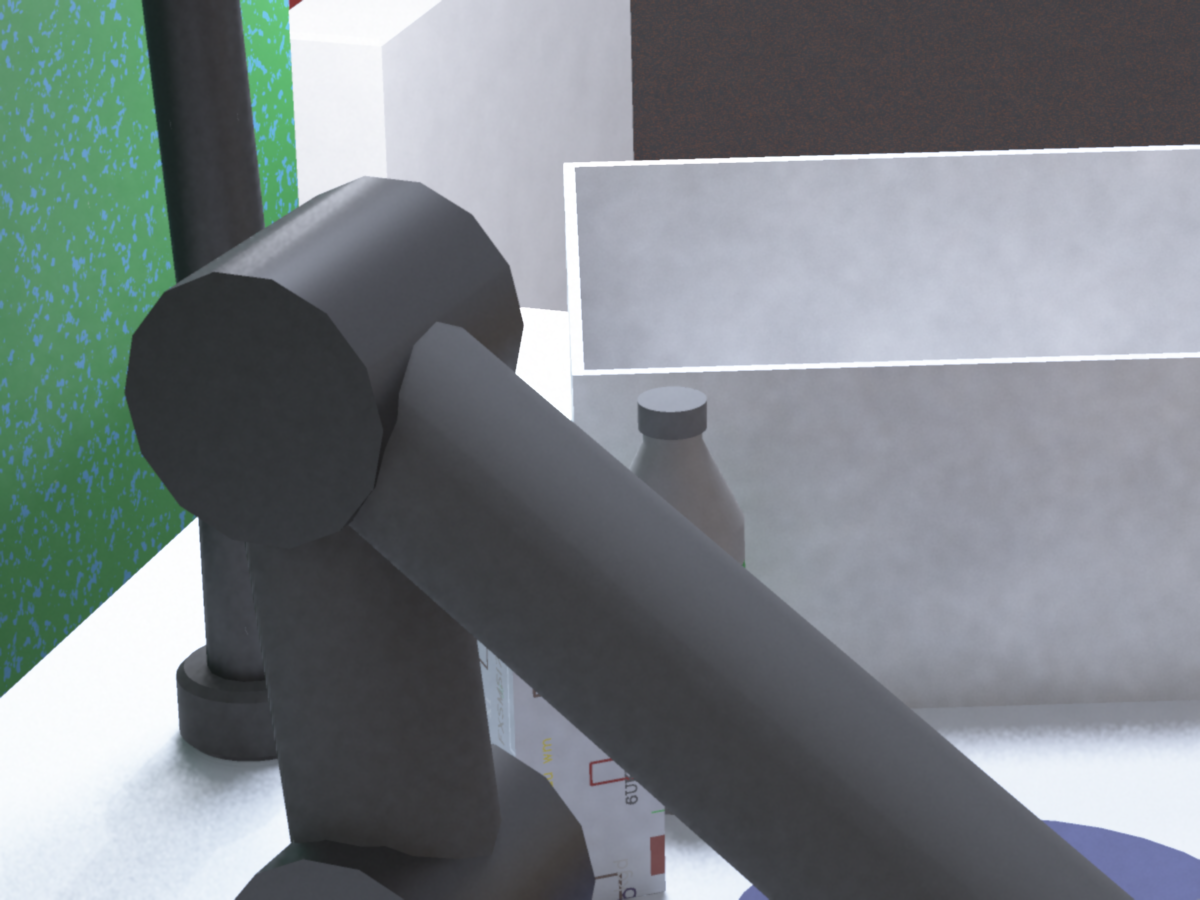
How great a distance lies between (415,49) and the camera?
3236 millimetres

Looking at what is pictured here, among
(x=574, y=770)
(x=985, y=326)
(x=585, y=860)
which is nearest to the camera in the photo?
(x=585, y=860)

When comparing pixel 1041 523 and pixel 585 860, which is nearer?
pixel 585 860

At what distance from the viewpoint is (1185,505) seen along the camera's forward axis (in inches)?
78.95

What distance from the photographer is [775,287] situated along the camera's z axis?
2276 millimetres

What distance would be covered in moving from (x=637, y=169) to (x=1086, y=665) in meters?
0.38

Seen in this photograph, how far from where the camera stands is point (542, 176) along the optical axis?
3.53 metres

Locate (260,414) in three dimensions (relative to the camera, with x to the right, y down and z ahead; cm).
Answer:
(-11.6, -1.2, 150.2)

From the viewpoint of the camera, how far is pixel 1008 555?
2.01m

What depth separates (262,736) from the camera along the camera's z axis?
78.62 inches

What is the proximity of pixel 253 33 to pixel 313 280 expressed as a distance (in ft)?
3.37

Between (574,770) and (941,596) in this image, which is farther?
(941,596)

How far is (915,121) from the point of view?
540.9 centimetres

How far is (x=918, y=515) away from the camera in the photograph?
6.577 ft

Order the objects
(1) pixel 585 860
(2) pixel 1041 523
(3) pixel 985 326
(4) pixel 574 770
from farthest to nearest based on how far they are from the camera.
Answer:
(3) pixel 985 326, (2) pixel 1041 523, (4) pixel 574 770, (1) pixel 585 860

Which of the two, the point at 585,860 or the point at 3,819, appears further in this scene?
the point at 3,819

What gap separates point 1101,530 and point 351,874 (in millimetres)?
564

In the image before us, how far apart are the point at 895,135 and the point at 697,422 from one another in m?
3.50

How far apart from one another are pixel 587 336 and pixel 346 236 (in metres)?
0.77

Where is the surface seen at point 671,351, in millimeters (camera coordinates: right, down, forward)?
(37, -51, 2288)

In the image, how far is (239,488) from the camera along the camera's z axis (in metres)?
1.52

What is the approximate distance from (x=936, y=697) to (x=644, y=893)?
22.6 centimetres

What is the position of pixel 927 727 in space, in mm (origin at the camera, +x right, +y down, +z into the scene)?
(107, 90, 1439)
